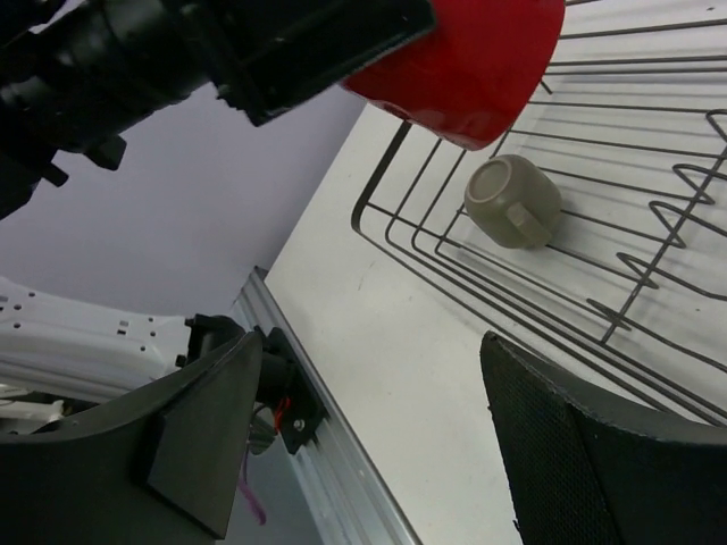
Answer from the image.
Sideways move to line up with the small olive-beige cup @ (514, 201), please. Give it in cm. Maybe 10.5 cm right.
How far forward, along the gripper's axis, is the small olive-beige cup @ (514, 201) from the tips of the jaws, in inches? 6.8 in from the fingertips.
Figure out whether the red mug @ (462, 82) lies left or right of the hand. Going by the photo, right.
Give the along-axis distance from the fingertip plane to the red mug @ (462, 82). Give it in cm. Roughly 11.4 cm ahead of the tips.
